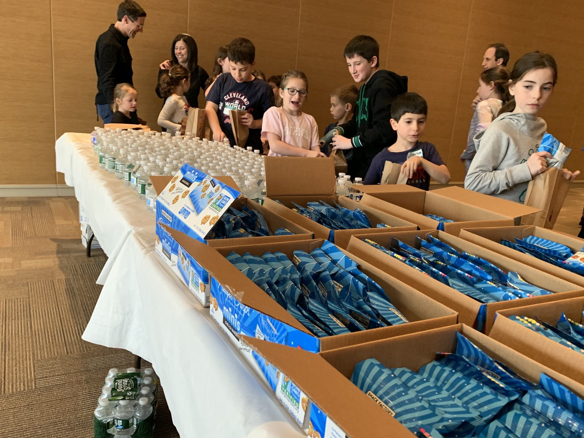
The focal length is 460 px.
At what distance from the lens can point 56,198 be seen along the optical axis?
4292 mm

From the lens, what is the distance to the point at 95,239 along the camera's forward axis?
3.12 m

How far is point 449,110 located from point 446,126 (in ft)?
0.70

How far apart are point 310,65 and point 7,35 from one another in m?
2.90

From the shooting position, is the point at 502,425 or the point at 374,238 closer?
the point at 502,425

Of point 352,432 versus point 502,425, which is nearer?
point 352,432

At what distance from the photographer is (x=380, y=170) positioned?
7.22 feet

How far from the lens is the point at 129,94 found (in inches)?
127

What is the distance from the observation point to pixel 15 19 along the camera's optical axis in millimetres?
3882

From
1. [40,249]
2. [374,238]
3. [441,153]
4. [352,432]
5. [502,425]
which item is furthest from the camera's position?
[441,153]

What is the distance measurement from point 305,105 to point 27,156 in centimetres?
288

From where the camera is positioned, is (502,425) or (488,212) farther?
(488,212)

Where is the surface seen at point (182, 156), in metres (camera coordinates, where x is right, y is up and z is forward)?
(-0.44, 0.25, 1.88)

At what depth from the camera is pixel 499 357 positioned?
2.19 feet

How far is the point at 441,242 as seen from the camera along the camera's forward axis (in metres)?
1.14

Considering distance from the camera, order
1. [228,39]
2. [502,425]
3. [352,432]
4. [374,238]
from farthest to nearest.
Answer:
1. [228,39]
2. [374,238]
3. [502,425]
4. [352,432]

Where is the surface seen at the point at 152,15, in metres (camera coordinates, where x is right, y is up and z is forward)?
(-1.30, 1.90, 4.37)

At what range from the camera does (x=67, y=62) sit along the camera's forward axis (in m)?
4.15

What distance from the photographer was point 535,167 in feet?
5.16

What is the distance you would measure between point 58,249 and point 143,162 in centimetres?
173

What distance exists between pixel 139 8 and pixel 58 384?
284 centimetres

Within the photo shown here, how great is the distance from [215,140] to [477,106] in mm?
2171

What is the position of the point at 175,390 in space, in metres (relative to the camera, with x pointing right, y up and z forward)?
(-0.23, -0.33, 0.89)
